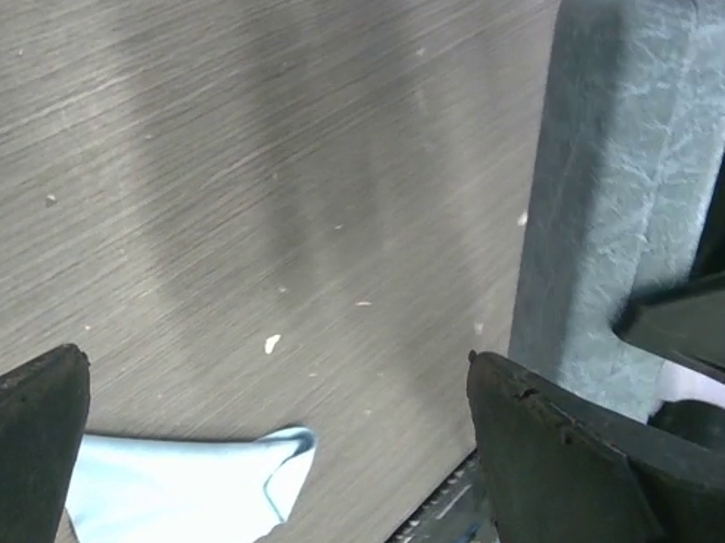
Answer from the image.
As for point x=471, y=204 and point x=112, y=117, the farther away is point x=471, y=204.
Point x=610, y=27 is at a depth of 17.2 centimeters.
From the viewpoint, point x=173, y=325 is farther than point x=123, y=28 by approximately 4.5 centimeters.
